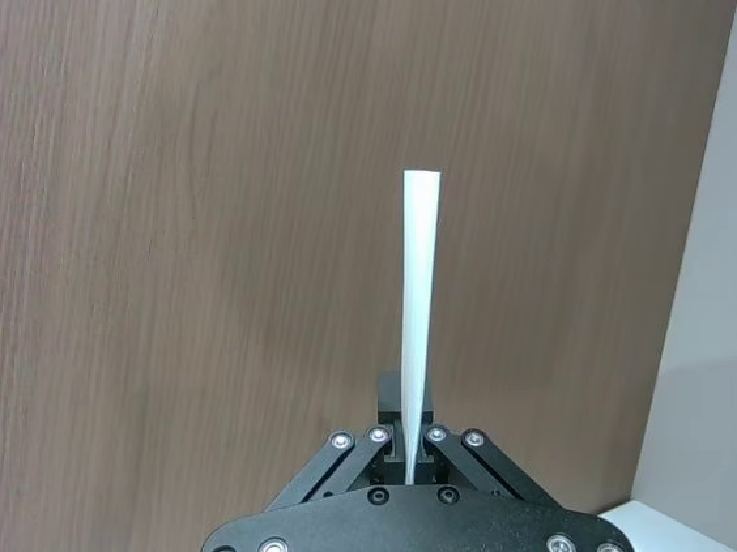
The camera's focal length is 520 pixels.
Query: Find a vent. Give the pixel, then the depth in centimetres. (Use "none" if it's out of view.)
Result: none
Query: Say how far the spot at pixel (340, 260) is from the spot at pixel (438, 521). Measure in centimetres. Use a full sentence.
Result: The straight-line distance between the spot at pixel (340, 260) and the spot at pixel (438, 521) is 23.5 cm.
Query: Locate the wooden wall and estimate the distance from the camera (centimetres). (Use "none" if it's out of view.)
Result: (174, 218), 27.2 cm
